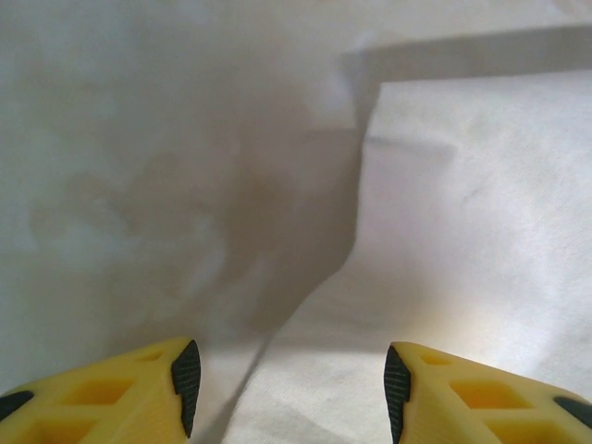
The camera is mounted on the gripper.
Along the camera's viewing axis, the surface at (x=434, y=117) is 104 millimetres out.
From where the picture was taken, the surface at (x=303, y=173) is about 100 millimetres away.
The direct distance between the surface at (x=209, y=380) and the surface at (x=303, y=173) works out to 63 millimetres.
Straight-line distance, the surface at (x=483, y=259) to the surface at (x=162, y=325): 94 millimetres.
